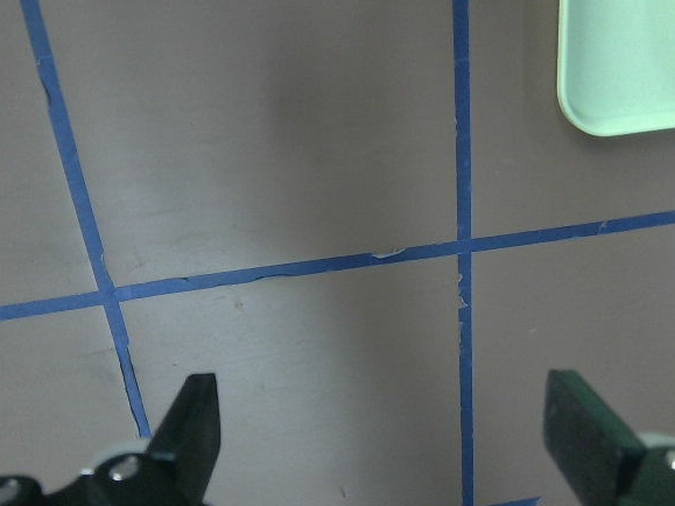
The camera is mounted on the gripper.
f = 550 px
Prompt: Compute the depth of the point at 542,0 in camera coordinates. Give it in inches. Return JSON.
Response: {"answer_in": 12.9}

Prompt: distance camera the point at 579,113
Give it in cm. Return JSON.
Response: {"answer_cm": 35.0}

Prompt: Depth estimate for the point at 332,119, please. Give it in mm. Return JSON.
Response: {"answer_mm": 336}

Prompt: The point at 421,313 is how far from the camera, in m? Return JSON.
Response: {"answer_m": 0.387}

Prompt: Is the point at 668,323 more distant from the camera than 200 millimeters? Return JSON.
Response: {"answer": true}

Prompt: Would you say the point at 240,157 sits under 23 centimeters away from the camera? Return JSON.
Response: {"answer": false}

